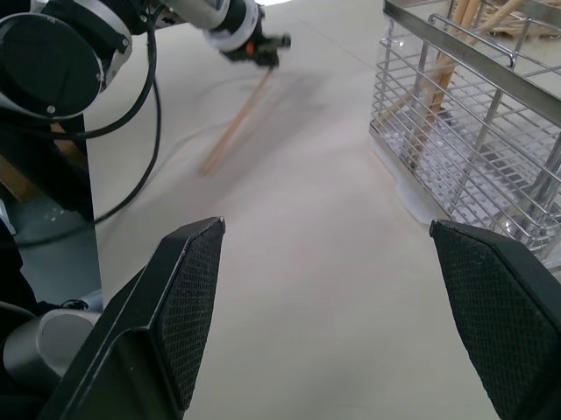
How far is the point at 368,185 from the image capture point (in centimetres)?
33.9

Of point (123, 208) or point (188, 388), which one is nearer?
point (188, 388)

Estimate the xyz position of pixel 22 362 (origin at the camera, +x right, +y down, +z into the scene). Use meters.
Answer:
(-0.238, 0.144, 0.319)

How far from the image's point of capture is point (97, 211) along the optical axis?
34.0 centimetres

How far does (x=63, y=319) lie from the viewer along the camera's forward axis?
34.1 cm

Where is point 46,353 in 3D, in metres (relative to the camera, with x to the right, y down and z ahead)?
(-0.221, 0.138, 0.328)

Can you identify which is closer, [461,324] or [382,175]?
[461,324]

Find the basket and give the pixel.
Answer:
(473, 113)

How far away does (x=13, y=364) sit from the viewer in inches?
12.54

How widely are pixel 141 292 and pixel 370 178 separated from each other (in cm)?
30.9

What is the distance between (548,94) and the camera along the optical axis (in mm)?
169

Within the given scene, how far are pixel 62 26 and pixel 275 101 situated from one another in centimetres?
26.9

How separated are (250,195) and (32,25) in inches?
8.05

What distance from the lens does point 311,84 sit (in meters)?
0.47

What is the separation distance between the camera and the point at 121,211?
0.34 m

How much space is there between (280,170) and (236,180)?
0.157 ft

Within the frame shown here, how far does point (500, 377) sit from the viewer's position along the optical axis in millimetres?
68

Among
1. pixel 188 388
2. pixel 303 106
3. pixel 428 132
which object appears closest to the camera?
pixel 188 388
